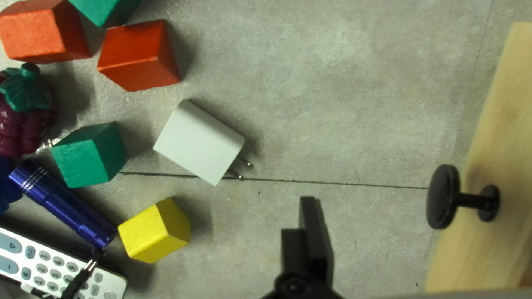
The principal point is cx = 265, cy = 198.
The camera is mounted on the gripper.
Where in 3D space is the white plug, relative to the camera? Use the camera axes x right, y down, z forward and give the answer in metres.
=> -0.046, -0.039, 0.278
